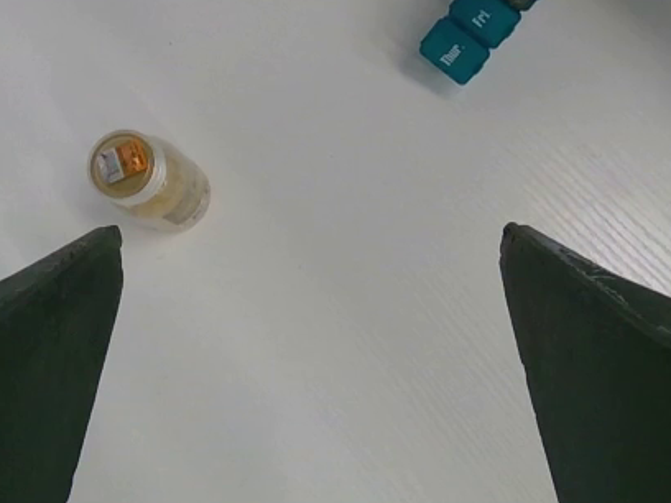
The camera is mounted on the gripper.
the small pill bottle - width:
44 millimetres
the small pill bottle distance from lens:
342 millimetres
